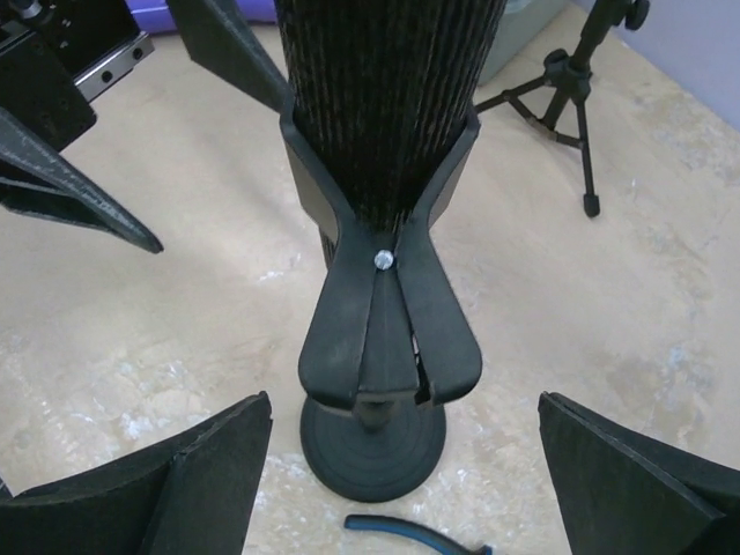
how much behind pixel (x=408, y=470) is pixel (x=246, y=100)
Answer in m. -> Around 0.142 m.
Which one is farther, camera-wise: pixel (x=604, y=359) or pixel (x=31, y=207)? -> Pixel (x=604, y=359).
Work out how far pixel (x=246, y=100) is from pixel (x=419, y=436). Answer in m. -> Around 0.357 m.
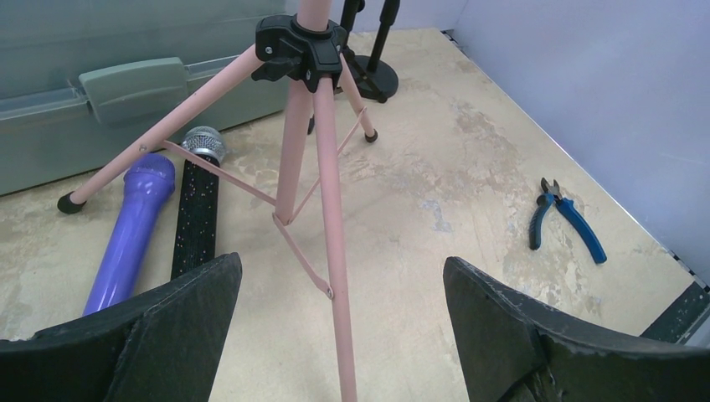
how much behind pixel (x=252, y=213) is pixel (x=497, y=224)
Answer in m. -> Around 0.091 m.
Which one is farther, camera-wise: pixel (x=326, y=156) or pixel (x=543, y=62)? -> Pixel (x=543, y=62).
Work out how far pixel (x=543, y=62) is from pixel (x=497, y=224). Answer in m. -> Around 0.412 m.
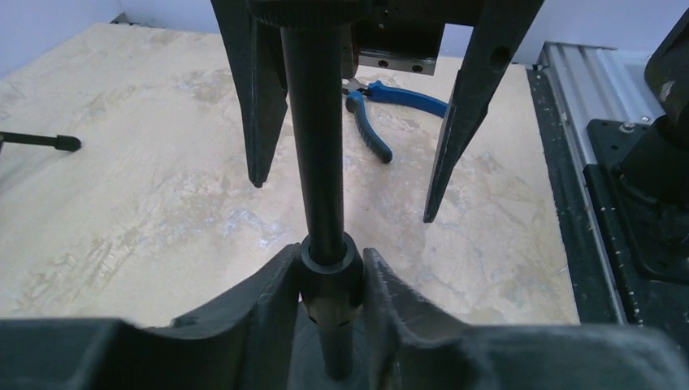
how much behind pixel (x=256, y=106) is pixel (x=548, y=26)
Answer in m. -> Around 0.342 m.
Which one is farther, camera-wise: pixel (x=320, y=111) or pixel (x=431, y=48)? -> Pixel (x=431, y=48).
Work out how far pixel (x=256, y=106) is from pixel (x=548, y=26). Answer in m. -> Around 0.524 m.
